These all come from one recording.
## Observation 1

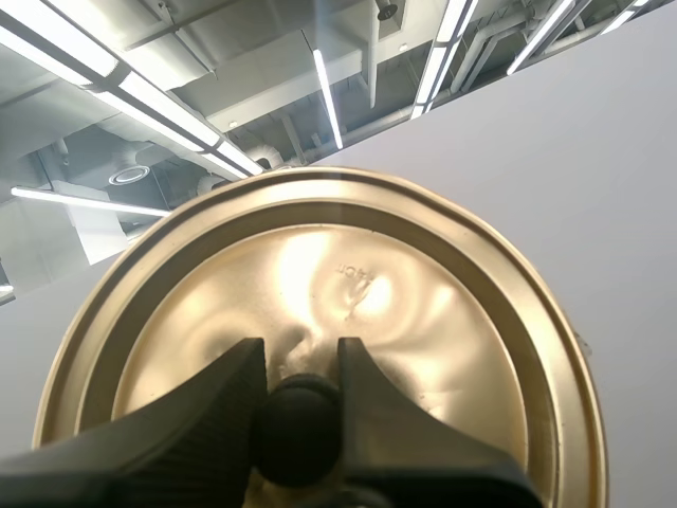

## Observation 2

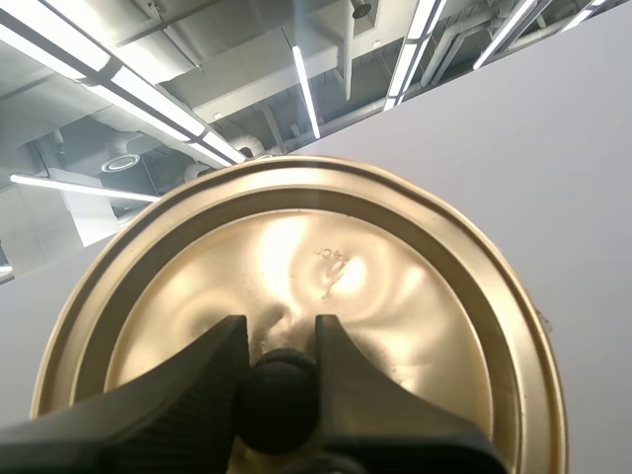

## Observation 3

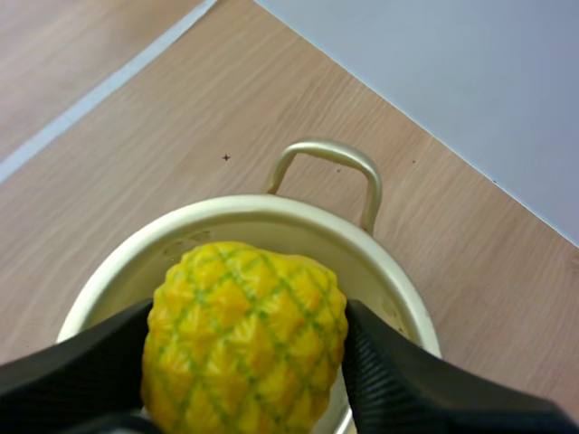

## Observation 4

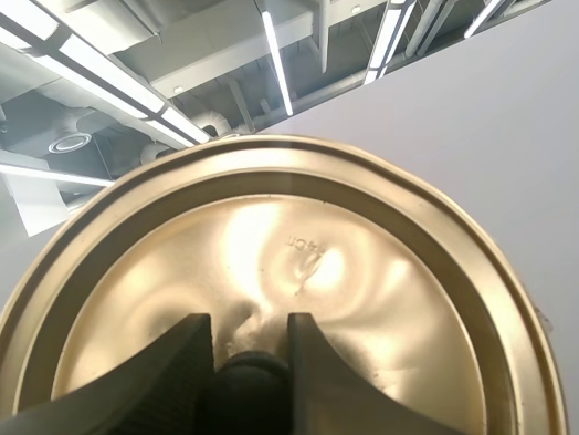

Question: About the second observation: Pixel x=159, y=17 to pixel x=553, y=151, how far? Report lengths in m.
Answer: about 1.69 metres

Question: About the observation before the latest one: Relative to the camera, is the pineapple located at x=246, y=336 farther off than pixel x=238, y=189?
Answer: no

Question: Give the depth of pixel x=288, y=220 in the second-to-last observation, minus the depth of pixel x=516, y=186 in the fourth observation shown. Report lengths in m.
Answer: -0.13 metres

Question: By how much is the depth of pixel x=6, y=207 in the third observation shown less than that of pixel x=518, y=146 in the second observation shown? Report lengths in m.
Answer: 0.08 metres

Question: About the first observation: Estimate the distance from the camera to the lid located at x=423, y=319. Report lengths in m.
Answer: about 0.14 metres

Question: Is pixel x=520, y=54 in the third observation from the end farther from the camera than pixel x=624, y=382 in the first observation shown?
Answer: yes

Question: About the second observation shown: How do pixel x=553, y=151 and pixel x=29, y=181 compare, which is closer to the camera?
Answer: pixel x=553, y=151

